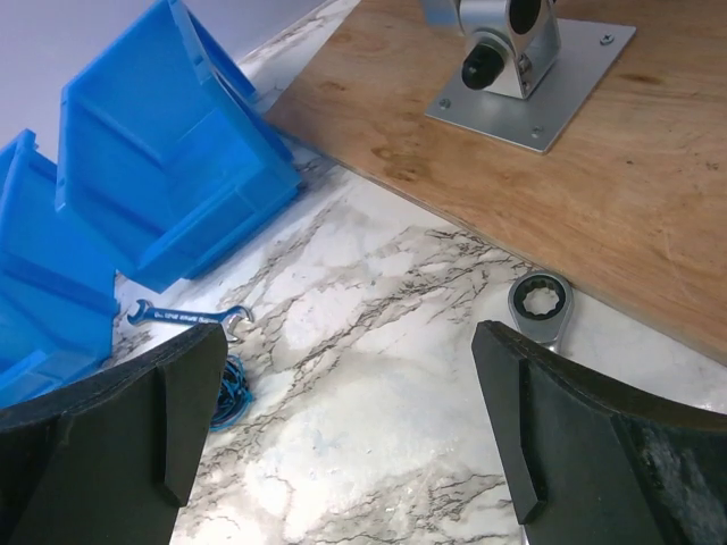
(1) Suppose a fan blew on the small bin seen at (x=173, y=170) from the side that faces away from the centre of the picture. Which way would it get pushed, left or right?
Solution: right
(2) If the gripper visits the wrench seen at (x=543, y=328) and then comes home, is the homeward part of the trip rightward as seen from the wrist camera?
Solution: no
